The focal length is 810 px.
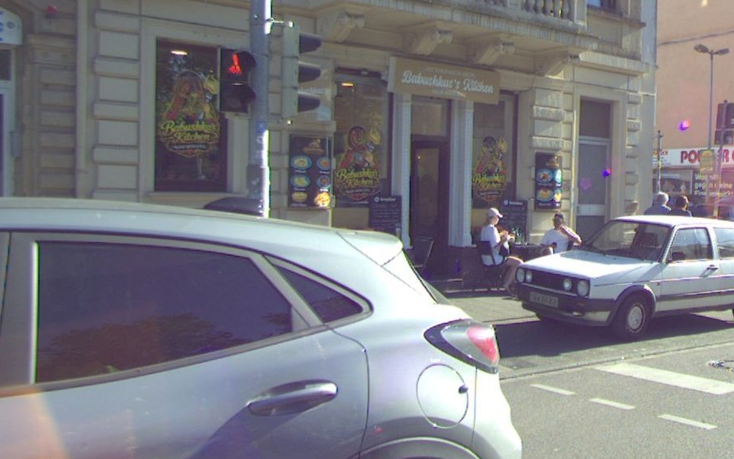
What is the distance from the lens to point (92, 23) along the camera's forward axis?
10294 mm

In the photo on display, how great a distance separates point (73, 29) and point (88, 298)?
844cm

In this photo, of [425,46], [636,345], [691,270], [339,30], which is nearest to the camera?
[636,345]

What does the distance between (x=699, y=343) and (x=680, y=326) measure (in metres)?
0.71

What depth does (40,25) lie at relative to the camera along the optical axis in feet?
32.8

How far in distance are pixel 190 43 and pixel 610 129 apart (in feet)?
26.2

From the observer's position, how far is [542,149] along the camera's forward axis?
13664 mm

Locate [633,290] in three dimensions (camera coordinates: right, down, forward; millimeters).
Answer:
(3140, 708, 9224)

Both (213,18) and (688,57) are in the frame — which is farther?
(688,57)

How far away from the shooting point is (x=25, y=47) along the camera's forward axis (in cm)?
1007

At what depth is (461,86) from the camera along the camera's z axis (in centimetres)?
1263

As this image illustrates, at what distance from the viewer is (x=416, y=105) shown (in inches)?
603

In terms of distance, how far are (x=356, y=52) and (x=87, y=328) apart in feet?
29.1

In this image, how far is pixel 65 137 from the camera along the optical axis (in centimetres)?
1019

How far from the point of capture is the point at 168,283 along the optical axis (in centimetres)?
256

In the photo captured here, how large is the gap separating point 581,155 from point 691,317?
4.83 m

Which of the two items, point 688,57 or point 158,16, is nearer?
point 158,16

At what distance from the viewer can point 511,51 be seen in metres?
13.3

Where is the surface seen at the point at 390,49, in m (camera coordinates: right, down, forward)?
(0.38, -2.56, 12.12)

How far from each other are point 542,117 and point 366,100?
3.59 metres

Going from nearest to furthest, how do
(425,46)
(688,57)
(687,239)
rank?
1. (687,239)
2. (425,46)
3. (688,57)

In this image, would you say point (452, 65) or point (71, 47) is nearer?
point (71, 47)

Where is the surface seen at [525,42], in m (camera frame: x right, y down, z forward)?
(2.64, -3.00, 13.22)
